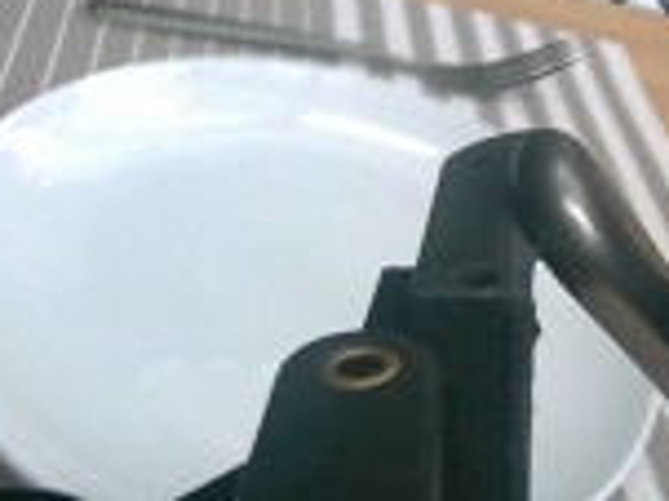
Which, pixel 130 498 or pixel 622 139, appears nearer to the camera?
pixel 130 498

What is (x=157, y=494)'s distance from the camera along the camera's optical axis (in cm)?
22.2

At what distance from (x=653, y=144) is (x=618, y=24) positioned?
118mm

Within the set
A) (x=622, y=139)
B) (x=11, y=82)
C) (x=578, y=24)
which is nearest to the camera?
(x=11, y=82)

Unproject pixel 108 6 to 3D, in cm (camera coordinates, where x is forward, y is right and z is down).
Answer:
(38.6, -8.3, -9.3)

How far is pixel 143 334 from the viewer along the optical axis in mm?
267

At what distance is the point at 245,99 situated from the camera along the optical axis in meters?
0.341

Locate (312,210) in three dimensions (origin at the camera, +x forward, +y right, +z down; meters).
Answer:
(0.318, -0.006, -0.013)

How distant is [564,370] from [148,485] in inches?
4.71

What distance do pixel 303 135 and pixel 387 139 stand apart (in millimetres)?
30

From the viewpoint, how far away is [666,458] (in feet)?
0.892

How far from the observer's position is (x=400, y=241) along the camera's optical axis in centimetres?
31.5

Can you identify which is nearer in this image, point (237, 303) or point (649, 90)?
point (237, 303)

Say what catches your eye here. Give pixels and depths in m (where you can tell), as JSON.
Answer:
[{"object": "plate", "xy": [157, 254], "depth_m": 0.289}, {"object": "knife", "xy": [595, 254]}]

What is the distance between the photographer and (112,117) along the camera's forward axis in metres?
0.315

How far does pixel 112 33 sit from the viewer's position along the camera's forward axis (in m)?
0.378

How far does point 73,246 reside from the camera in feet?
0.930
